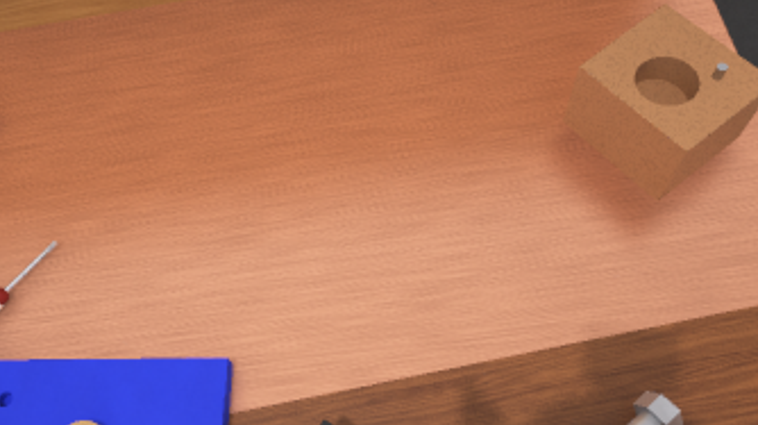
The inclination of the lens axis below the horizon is 61 deg.
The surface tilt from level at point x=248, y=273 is 0 deg.
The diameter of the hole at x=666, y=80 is 4.3 centimeters.
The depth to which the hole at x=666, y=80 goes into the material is 2.5 centimeters.
